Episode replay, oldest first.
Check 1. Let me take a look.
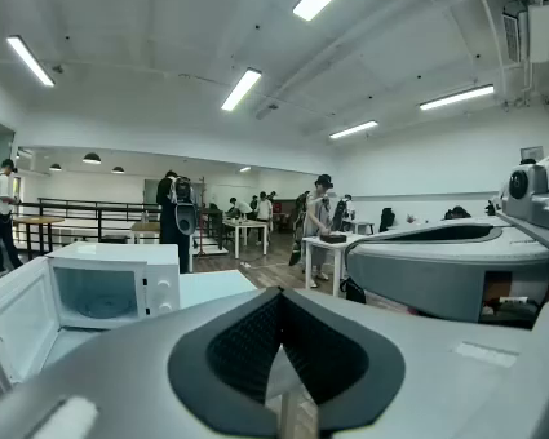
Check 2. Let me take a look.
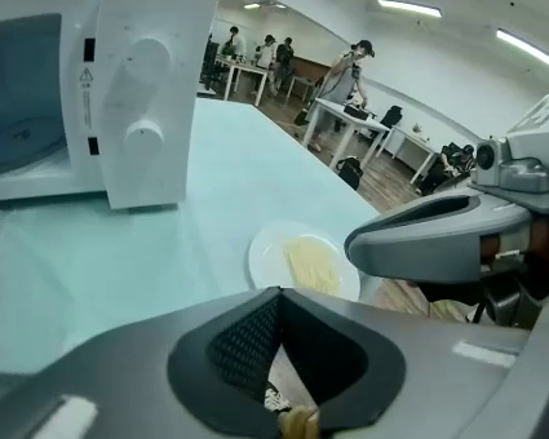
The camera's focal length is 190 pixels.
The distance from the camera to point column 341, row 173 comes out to 2.16 metres.
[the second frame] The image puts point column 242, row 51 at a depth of 3.33 metres.
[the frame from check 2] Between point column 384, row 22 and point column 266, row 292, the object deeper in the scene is point column 384, row 22.
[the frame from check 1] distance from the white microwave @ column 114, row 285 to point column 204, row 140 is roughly 4.19 metres
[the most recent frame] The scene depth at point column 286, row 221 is 0.31 metres.
